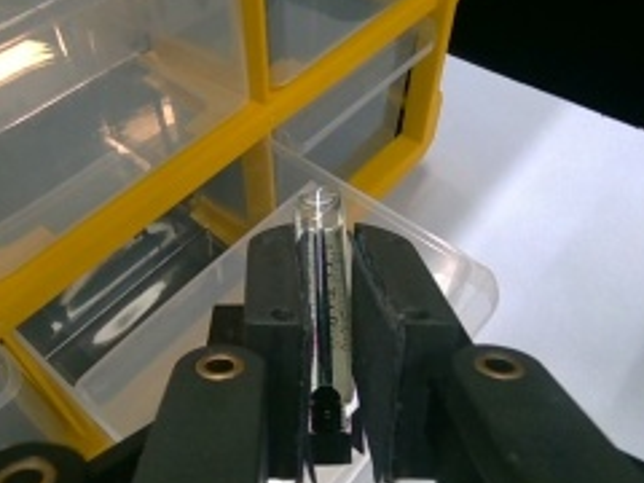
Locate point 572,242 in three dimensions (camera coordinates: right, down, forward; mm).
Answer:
(138, 1, 336)

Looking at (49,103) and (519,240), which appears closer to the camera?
(49,103)

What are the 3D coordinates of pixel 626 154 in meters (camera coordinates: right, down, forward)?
(0.189, -0.055, 0.382)

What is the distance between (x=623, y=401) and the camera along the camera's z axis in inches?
10.93

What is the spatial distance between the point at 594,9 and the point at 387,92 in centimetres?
43.1

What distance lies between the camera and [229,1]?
18.5 cm

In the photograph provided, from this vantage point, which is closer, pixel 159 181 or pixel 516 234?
pixel 159 181

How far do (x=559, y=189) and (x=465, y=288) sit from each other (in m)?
0.200

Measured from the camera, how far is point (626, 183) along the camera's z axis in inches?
14.38

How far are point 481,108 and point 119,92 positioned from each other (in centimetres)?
29.8

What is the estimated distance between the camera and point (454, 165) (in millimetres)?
374

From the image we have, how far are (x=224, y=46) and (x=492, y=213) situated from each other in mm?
208

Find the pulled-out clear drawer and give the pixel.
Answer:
(446, 272)

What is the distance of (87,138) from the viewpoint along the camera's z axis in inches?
6.60

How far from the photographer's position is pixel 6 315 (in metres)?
0.163

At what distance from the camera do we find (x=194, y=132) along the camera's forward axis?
0.203 m

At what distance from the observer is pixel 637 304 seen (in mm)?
311

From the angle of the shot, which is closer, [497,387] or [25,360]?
[497,387]
